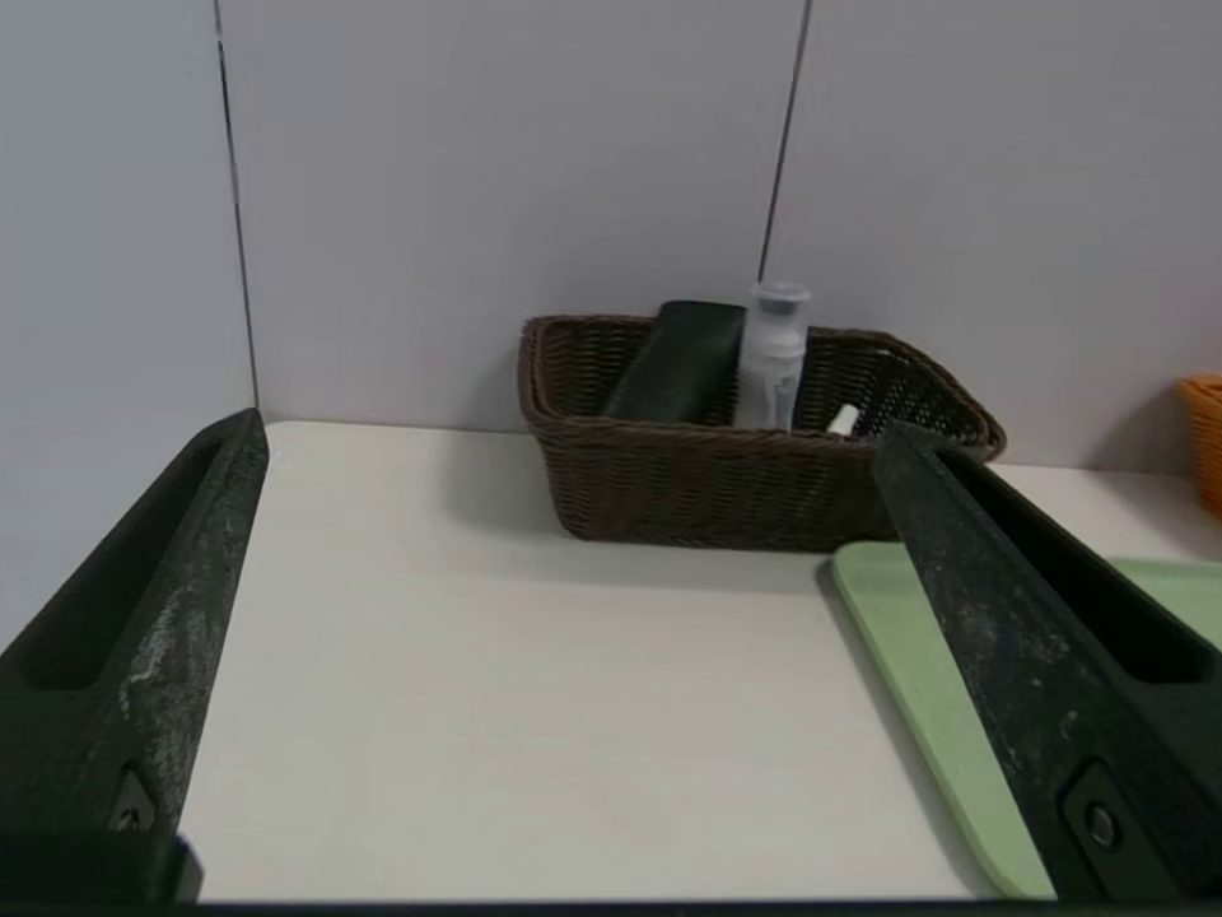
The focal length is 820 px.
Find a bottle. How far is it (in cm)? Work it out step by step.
Position in the image: (777, 322)
Edges: (742, 352), (803, 360)
Size in the image = √((803 - 742)² + (360 - 352)²) = 62 px
Actual size ≈ 3.8 cm
Depth = focal length · actual size / size in the image = 820 · 3.8 / 62 = 50.3 cm
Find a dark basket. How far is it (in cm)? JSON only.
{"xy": [691, 485], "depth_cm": 50.8}
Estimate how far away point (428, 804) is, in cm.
35.8
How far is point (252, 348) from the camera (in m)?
0.68
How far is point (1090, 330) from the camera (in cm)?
62.4
